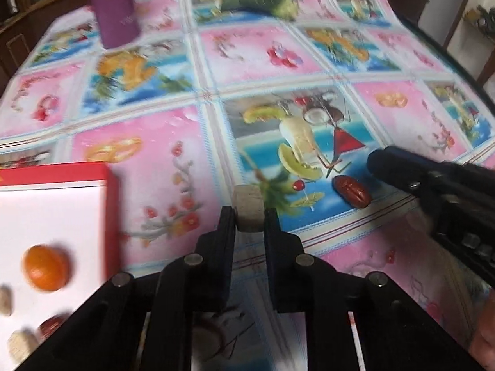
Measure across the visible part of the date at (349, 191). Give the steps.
Real size: about 1.7 cm
Edges: (342, 199), (359, 182)
Size in pixels = sqrt((359 - 342)^2 + (199 - 182)^2) = 24 px
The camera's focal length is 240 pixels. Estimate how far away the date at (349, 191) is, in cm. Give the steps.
Distance = focal length * real size / size in pixels = 240 * 1.7 / 24 = 17.0 cm
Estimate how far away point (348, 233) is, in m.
0.15
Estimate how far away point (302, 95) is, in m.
0.23
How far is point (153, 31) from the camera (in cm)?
30.3
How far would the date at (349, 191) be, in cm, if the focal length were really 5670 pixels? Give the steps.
Distance = focal length * real size / size in pixels = 5670 * 1.7 / 24 = 401.6 cm
